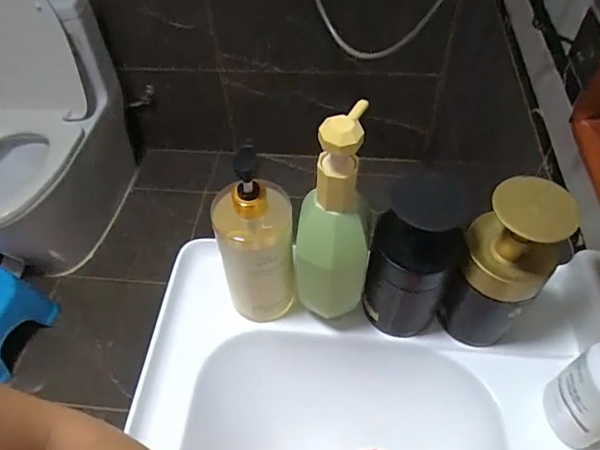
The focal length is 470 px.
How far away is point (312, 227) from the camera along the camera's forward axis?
16.56 inches

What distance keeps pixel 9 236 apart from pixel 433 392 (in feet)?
4.93

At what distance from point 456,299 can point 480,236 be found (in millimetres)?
86

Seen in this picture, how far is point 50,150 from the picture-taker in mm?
1539

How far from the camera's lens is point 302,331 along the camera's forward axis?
551mm

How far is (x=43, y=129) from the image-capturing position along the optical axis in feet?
5.03

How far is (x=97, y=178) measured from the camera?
65.10 inches

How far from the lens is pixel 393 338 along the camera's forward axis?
1.763 feet

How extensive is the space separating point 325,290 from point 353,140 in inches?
7.04

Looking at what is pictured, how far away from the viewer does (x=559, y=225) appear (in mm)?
376

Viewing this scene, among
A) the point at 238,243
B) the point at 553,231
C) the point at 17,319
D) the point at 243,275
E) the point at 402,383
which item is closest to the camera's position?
the point at 553,231

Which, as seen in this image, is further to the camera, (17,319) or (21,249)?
(21,249)

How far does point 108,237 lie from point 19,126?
0.46m

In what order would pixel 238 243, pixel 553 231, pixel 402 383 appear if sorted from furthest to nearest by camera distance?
pixel 402 383, pixel 238 243, pixel 553 231

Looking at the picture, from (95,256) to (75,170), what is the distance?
301 mm

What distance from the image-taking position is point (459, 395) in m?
0.53

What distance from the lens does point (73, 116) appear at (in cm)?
152.5

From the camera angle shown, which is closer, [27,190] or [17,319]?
[17,319]

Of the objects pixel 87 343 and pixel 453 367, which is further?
pixel 87 343

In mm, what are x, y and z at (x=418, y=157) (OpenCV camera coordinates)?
(193, -110, 768)

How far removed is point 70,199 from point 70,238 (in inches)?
5.35

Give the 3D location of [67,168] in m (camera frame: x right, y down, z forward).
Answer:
(-0.785, -0.192, 1.573)

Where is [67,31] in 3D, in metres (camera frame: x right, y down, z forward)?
(-0.712, -0.593, 1.427)
